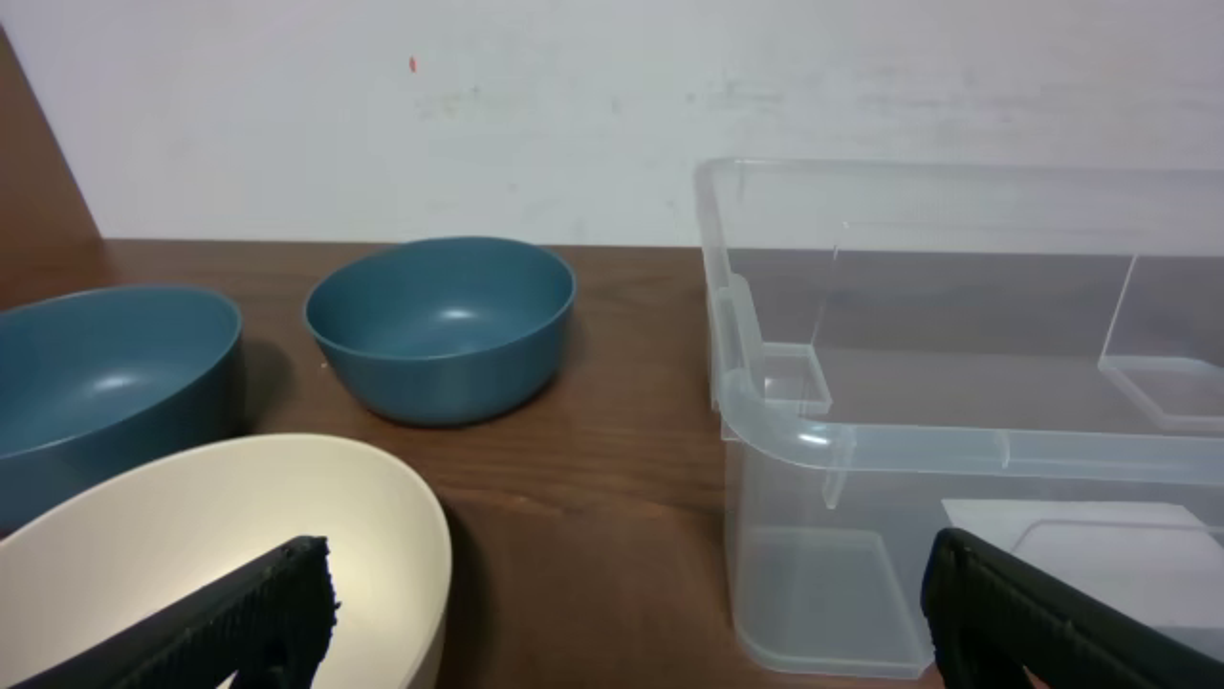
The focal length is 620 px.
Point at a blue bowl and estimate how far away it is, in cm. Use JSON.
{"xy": [435, 318], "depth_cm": 46.7}
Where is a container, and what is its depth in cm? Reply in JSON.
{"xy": [966, 324], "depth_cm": 42.5}
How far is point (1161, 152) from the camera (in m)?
0.539
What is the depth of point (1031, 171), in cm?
37.4
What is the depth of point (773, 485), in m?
0.186
